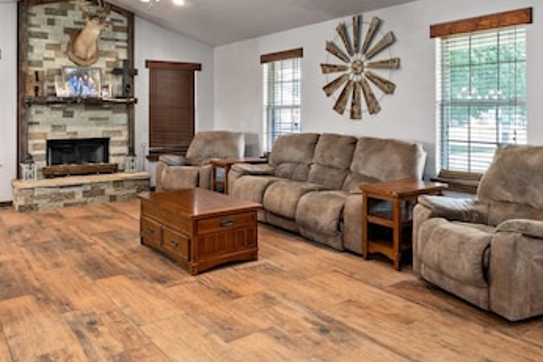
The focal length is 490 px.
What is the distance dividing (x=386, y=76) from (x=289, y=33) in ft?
6.27

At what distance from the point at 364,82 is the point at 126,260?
10.1 ft

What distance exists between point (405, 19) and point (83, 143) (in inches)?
195

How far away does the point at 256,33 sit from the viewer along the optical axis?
7012 mm

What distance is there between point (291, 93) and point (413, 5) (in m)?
2.38

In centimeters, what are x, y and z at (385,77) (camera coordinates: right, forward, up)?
(123, 518, 112)

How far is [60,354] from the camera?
2.71m

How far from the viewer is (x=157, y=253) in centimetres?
449

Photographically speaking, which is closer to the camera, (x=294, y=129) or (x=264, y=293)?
(x=264, y=293)

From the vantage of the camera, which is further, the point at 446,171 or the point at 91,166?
the point at 91,166

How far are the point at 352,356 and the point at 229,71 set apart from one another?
6048 mm

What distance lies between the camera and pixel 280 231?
211 inches

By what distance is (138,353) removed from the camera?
2.71m

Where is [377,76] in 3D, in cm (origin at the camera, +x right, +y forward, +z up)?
(116, 526, 116)

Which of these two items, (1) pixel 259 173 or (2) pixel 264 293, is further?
(1) pixel 259 173

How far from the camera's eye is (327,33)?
589 centimetres

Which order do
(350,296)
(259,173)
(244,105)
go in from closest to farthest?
1. (350,296)
2. (259,173)
3. (244,105)

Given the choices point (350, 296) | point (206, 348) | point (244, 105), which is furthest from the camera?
point (244, 105)

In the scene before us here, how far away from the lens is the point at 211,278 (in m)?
3.85

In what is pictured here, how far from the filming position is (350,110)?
224 inches

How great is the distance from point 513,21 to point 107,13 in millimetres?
5579

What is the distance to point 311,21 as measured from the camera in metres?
6.01

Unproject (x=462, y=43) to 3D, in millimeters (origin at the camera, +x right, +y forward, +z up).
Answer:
(1794, 4450, 1300)
